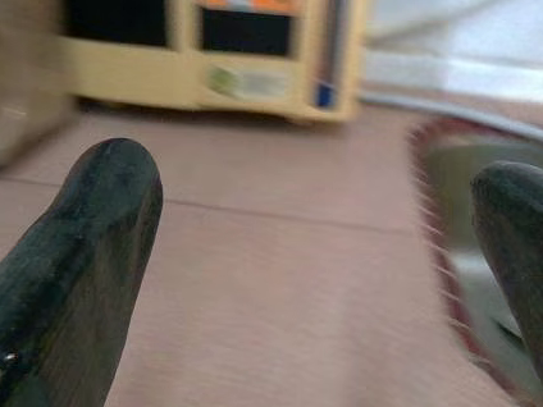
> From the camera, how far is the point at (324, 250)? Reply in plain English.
Estimated at 0.278 meters.
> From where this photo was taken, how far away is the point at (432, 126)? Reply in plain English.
Depth: 0.444 meters.
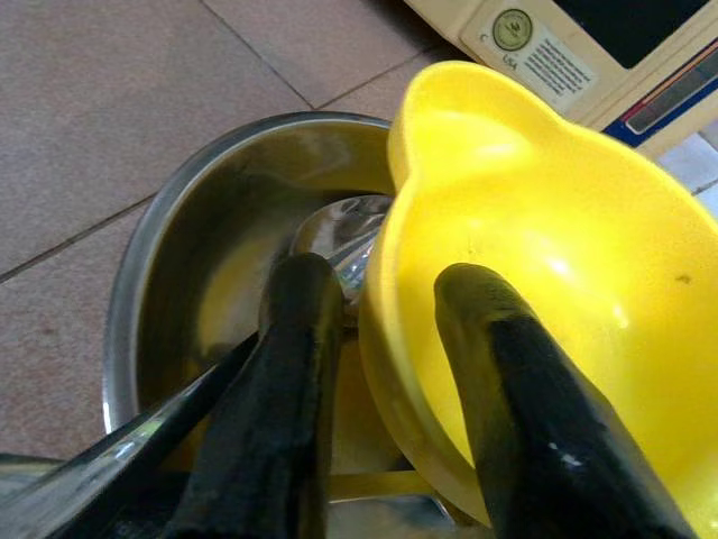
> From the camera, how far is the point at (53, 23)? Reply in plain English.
Estimated at 0.150 meters.
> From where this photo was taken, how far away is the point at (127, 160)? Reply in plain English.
Depth: 0.140 meters.
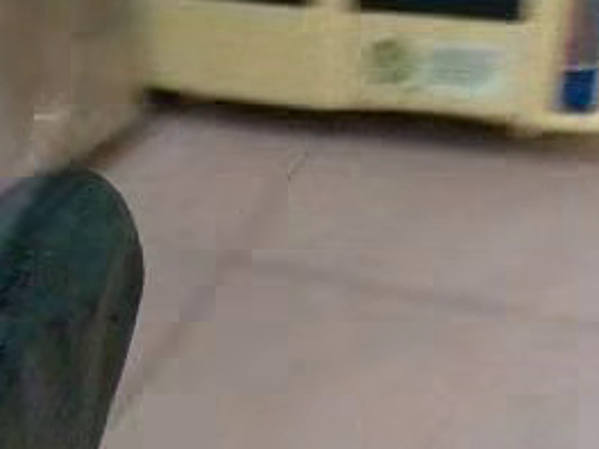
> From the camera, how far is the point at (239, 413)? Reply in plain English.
Estimated at 0.256 meters.
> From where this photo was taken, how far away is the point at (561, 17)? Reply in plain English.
Depth: 0.346 meters.
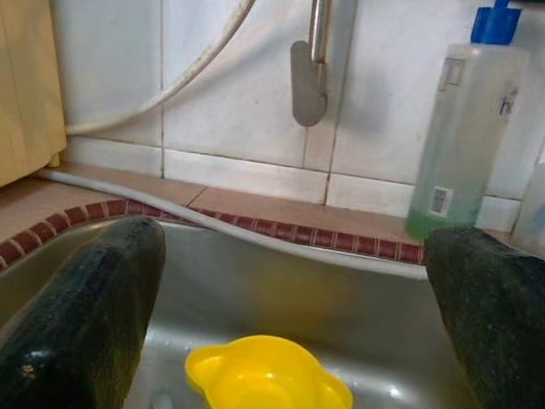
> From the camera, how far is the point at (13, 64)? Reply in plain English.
Estimated at 0.361 meters.
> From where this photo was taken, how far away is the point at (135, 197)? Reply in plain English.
Depth: 0.410 meters.
